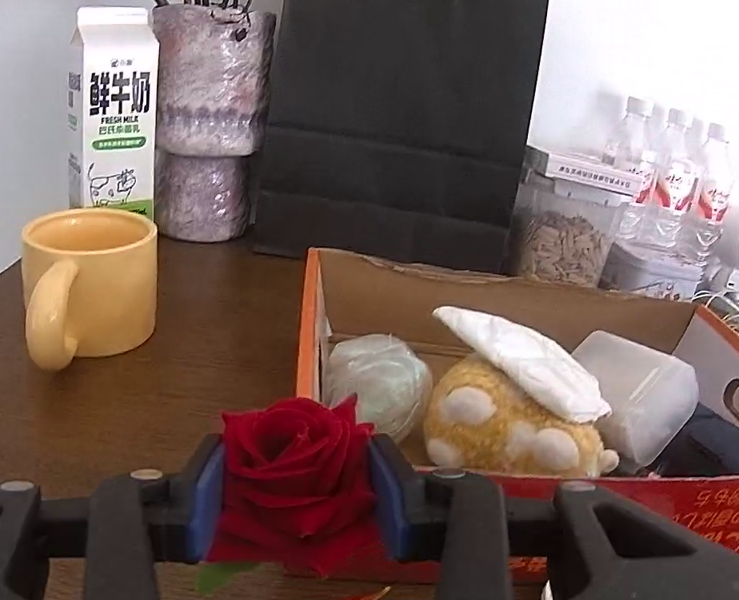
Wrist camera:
Question: At what distance from the camera does the spot at column 551, row 542 appear? Give it in cm.
Answer: 9 cm

Question: How far are the yellow mug at column 92, row 292 and the yellow spotted plush at column 512, row 428 from each other? Give it in cm.
Answer: 26 cm

Question: What's the as-the-crow-flies distance from the spot at column 257, row 127 to the spot at column 119, row 372? Give it in cm.
Answer: 30 cm

Question: Distance between the spot at column 551, row 542 and the spot at column 66, row 270 please
Give it in cm.
Answer: 31 cm

